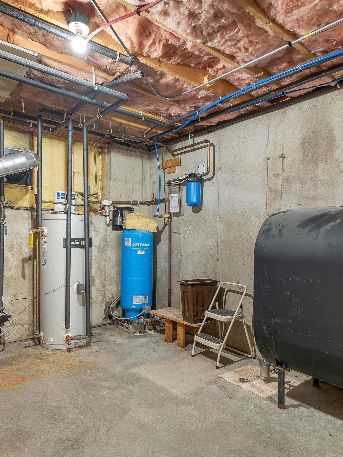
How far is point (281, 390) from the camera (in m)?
2.028
